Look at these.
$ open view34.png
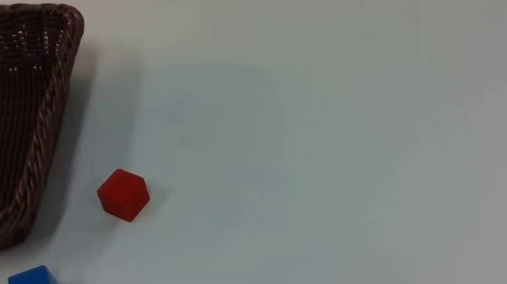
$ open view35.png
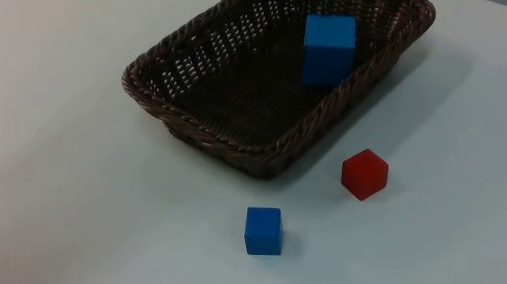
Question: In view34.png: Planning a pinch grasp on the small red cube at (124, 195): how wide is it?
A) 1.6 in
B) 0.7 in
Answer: A

